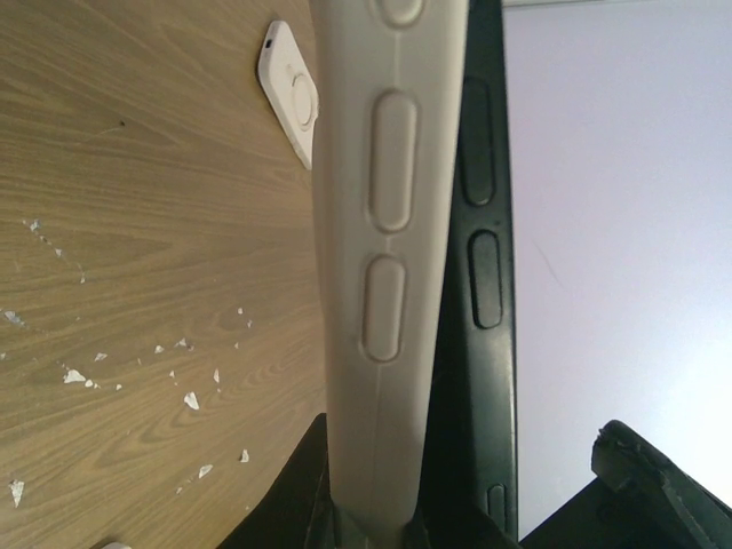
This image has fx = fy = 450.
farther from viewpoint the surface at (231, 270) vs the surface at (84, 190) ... the surface at (231, 270)
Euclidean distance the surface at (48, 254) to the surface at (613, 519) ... 0.273 m
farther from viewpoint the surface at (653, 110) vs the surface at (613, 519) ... the surface at (653, 110)
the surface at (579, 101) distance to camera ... 0.687 m
